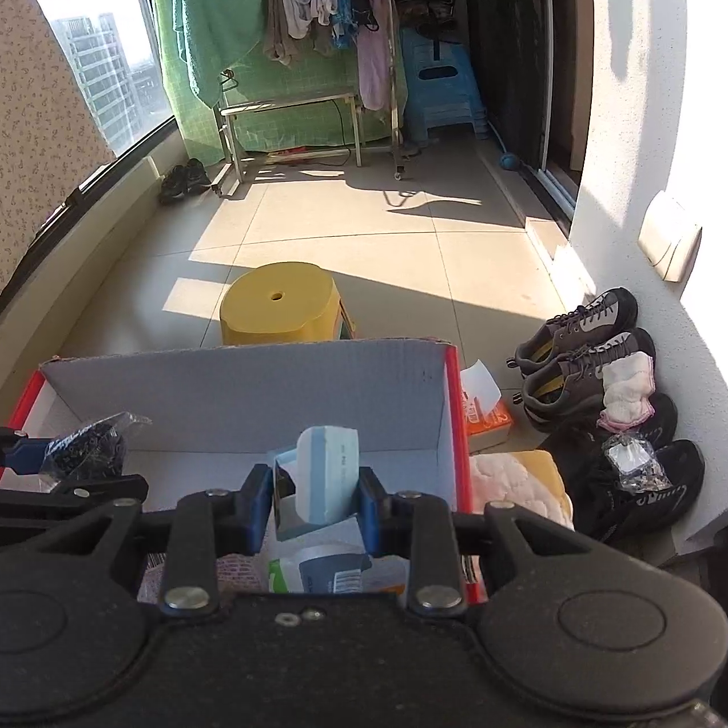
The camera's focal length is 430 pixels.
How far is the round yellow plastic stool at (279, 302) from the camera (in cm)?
76.2
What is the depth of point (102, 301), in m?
1.22
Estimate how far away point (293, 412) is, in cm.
26.9
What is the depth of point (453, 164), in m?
1.48
